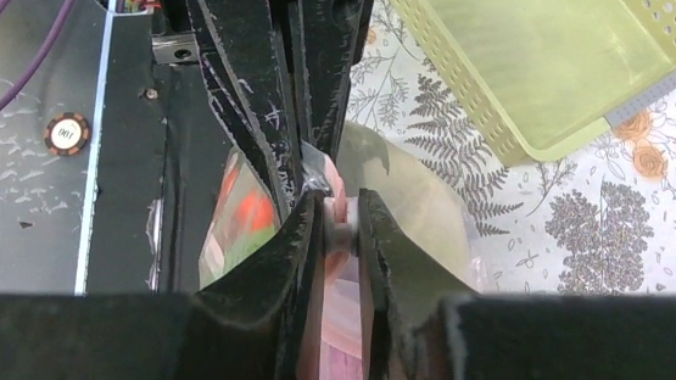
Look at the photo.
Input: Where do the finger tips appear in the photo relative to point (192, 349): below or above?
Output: Above
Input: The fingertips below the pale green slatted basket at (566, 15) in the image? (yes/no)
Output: Yes
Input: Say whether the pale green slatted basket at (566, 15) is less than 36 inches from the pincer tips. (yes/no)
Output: Yes
